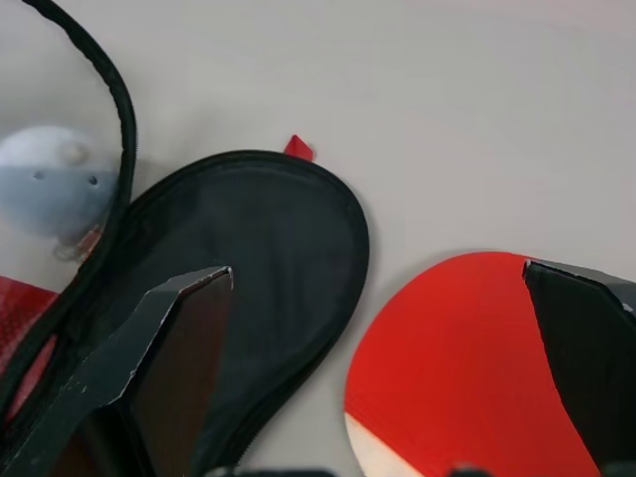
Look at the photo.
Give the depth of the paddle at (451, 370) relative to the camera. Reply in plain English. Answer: It's roughly 22.2cm from the lens.
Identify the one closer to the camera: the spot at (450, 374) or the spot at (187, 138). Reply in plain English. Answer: The spot at (450, 374), it seems.
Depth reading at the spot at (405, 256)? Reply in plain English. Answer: The depth is 26.6cm.
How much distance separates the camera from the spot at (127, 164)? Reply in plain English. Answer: About 31.4cm from the camera.
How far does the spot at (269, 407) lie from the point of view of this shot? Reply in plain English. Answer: 22.6cm or so.
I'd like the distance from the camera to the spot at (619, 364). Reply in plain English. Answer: 6.9cm.
